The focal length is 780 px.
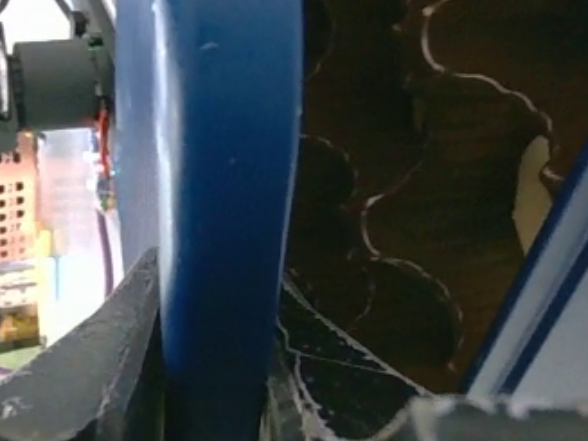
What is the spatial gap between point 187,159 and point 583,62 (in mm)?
86

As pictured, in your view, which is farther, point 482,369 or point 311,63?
point 311,63

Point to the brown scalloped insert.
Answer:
[391, 98]

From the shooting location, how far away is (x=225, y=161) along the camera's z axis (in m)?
0.077

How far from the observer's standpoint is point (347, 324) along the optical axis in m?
0.197

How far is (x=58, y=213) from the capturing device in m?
0.827

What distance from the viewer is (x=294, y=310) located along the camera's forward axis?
0.107 meters

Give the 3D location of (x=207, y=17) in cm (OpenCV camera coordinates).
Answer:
(-0.8, -1.9, 7.2)

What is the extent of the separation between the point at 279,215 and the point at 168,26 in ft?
0.074

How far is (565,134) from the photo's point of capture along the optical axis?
0.407 ft

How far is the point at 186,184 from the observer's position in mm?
78

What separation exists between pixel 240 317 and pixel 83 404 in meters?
0.021

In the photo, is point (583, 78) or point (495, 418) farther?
point (583, 78)

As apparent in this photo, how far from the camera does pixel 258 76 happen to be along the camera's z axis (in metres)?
0.074

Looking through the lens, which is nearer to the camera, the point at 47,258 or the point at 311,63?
the point at 311,63

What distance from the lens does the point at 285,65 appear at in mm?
75

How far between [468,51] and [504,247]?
0.046m

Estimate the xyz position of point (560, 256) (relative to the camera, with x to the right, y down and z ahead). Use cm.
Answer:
(3.5, 0.5, 10.9)
